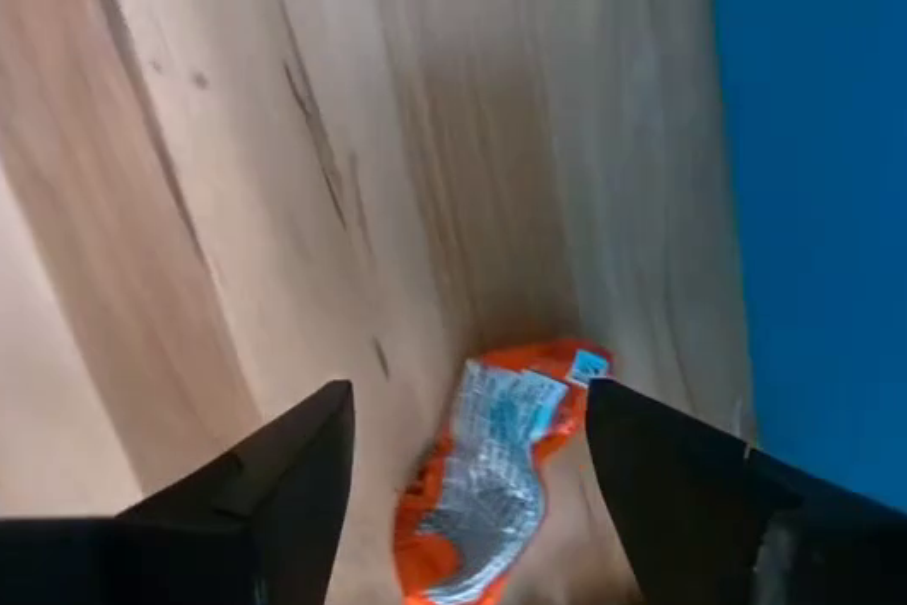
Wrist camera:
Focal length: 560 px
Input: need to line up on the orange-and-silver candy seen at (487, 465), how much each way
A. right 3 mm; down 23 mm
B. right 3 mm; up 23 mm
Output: A
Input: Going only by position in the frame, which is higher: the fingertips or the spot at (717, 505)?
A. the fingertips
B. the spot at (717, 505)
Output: A
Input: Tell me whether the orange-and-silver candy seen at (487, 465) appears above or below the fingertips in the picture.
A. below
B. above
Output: A
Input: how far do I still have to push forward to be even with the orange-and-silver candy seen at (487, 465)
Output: 10 mm
